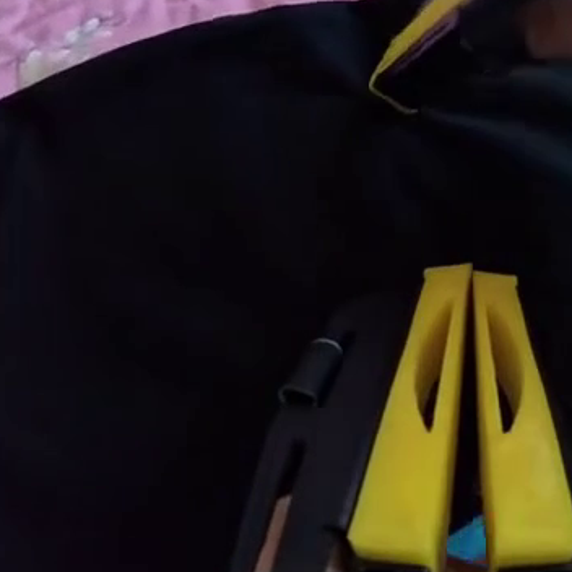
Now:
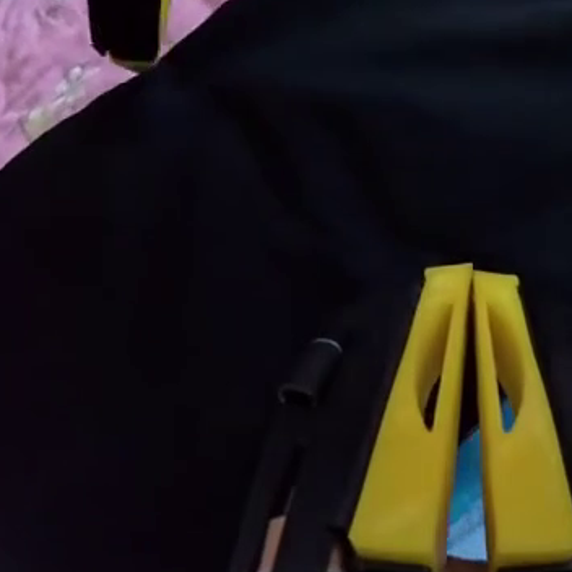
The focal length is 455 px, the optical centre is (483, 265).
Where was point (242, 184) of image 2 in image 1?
[196, 277]
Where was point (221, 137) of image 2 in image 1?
[194, 204]
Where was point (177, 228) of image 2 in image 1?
[113, 299]
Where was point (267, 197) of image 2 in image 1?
[217, 307]
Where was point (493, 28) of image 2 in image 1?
[548, 194]
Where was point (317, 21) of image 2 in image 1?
[352, 98]
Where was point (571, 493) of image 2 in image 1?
on the gripper
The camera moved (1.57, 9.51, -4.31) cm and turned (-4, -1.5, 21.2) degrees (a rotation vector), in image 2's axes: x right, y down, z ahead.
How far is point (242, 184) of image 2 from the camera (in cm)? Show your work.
In image 1: (196, 277)
Lens distortion: too large to triangulate
Depth ≈ 25.9 cm
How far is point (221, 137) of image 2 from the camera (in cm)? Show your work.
In image 1: (194, 204)
Lens distortion: too large to triangulate
Depth ≈ 26.7 cm
